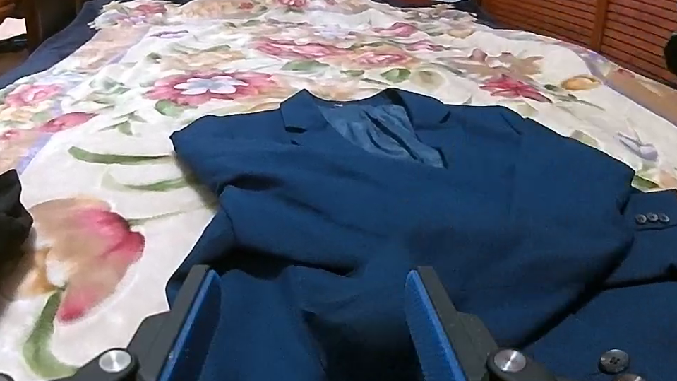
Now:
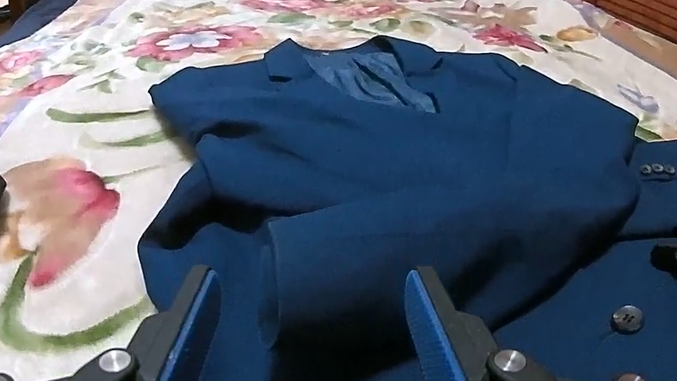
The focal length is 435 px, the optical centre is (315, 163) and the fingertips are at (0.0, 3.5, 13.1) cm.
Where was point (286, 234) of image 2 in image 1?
[305, 280]
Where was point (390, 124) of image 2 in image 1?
[400, 177]
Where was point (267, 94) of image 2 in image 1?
[285, 147]
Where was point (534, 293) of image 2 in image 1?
[526, 336]
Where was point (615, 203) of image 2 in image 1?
[609, 250]
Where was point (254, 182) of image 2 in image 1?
[275, 232]
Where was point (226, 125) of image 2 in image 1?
[248, 177]
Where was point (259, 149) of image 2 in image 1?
[279, 201]
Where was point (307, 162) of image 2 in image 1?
[324, 214]
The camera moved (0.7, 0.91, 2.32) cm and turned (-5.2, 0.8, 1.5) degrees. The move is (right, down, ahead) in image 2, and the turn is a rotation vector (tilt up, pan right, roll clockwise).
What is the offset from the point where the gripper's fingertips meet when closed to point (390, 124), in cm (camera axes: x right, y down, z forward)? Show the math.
Match in image 1: (400, 177)
Lens distortion: too large to triangulate
Depth by eye ~ 34.8 cm
Right of the camera = (x - centre x) * depth / focal length = (390 - 315) * 34.8 / 435 = 6.0 cm
Down from the camera = (y - centre y) * depth / focal length = (124 - 163) * 34.8 / 435 = -3.1 cm
Offset = (right, down, depth) - fingertips = (6.0, -3.1, 34.8) - (0.0, 3.5, 13.1) = (6.0, -6.6, 21.7) cm
Between the fingers? no
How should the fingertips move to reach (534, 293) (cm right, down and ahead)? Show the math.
Match in image 1: (526, 336)
Lens distortion: too large to triangulate
Depth by eye ~ 19.5 cm
Right of the camera ~ 11.2 cm
Down from the camera ~ 6.6 cm
Offset = (right, down, depth) - fingertips = (11.2, 6.6, 19.5) - (0.0, 3.5, 13.1) = (11.2, 3.1, 6.4) cm
Between the fingers? no
